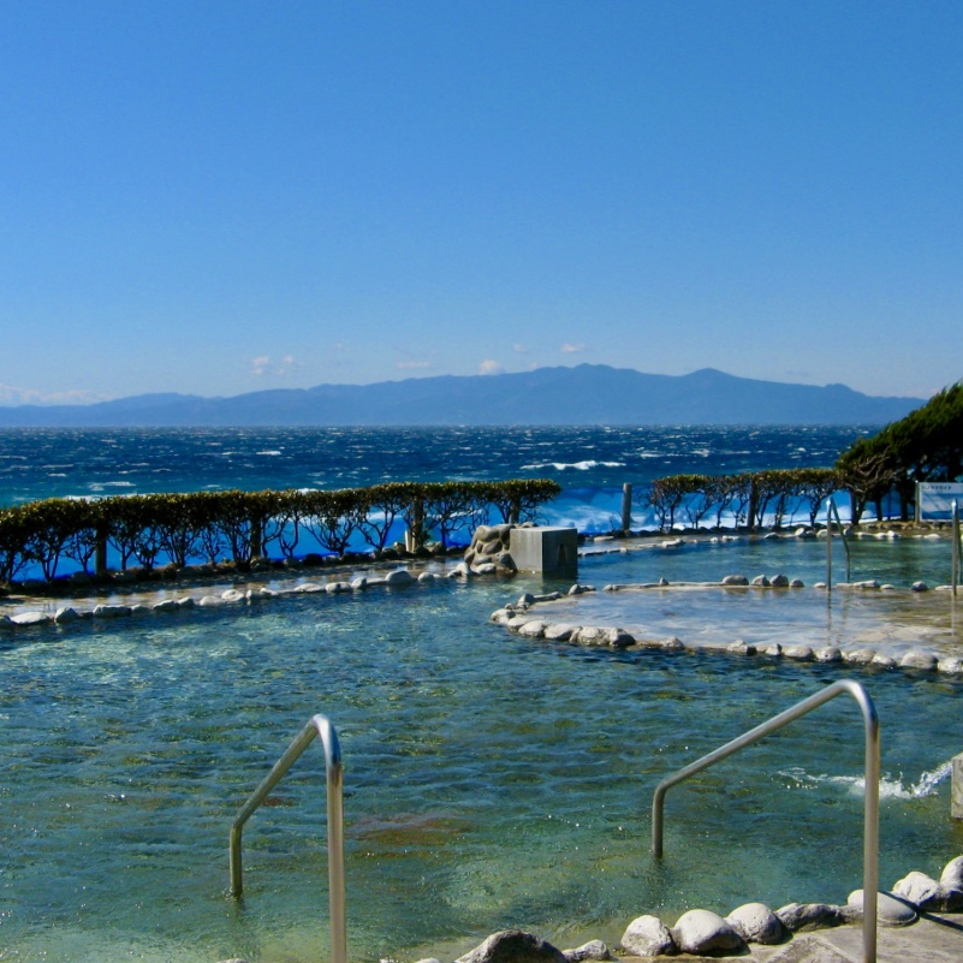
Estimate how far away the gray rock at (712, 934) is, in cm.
416.8
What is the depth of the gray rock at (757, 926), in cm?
428.1
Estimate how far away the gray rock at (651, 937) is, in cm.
428.5
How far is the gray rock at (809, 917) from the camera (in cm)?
443.8
